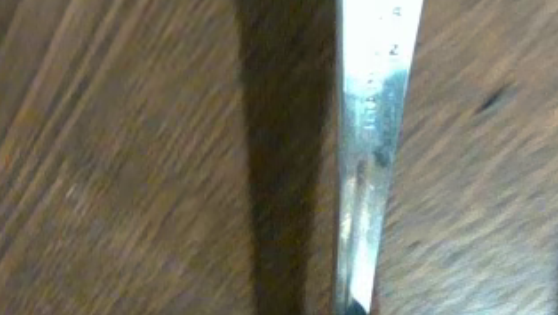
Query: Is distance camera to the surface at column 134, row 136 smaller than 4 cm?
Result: No
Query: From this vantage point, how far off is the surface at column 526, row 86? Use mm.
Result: That's 77 mm.
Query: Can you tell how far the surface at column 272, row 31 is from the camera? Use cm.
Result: The depth is 8.0 cm.
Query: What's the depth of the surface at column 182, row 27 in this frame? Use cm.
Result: I'd estimate 8.2 cm.
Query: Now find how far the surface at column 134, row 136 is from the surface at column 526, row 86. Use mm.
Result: Estimated: 58 mm.
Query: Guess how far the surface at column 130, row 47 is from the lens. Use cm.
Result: Roughly 8.5 cm.
